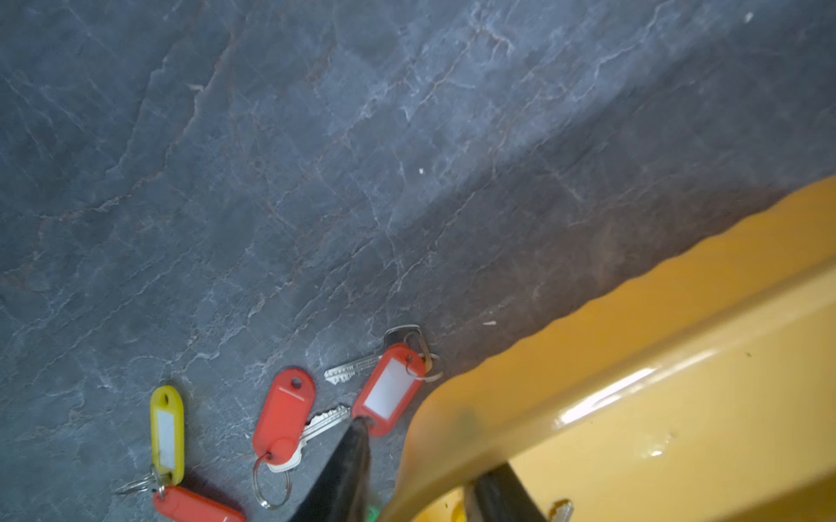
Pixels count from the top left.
Question: After exchanging the two side halves of this picture, would the left half contain the red tag at [288, 403]?
Answer: no

Question: Does the red tag at [288, 403] lie within pixel columns 0 to width / 2?
Answer: yes

Question: A bar sliding in from the left side of the image would reach which one last, the yellow-tagged key at [166, 403] or the red-tagged key at [390, 390]?
Answer: the red-tagged key

Question: Suppose the yellow-tagged key at [166, 403] moved straight down the image without any sideways drift. Would it end up in the left half of the frame?
Answer: yes

